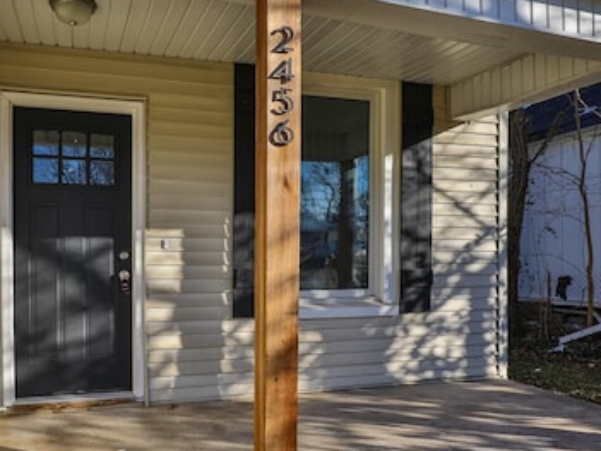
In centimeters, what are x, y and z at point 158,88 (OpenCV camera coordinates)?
(-96, -91, 368)

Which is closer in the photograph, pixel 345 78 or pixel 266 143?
pixel 266 143

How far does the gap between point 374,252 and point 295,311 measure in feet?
7.43

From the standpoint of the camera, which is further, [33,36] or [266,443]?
[33,36]

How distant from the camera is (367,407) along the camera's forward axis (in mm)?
3690

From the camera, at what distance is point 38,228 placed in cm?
334

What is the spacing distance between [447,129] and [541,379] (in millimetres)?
2688

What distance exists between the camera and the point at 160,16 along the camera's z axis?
3076mm

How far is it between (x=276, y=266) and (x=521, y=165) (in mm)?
7259

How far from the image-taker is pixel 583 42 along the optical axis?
3109mm

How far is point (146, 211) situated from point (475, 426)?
2.45 m

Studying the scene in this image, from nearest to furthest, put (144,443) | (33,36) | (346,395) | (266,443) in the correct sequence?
(266,443) → (144,443) → (33,36) → (346,395)

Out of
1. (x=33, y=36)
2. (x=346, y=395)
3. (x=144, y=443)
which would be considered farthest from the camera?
(x=346, y=395)

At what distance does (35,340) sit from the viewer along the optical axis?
3284mm

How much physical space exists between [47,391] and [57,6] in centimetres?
229

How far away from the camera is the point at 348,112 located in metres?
4.47

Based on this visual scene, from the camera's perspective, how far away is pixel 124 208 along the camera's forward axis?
11.7ft

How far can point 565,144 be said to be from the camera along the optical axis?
11.2 m

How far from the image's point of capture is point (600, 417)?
3.68 m

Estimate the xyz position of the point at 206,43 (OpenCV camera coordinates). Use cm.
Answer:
(-61, -114, 353)

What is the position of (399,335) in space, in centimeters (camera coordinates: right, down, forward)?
(76, 87, 440)

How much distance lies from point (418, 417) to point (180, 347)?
5.28 feet

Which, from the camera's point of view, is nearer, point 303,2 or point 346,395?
point 303,2
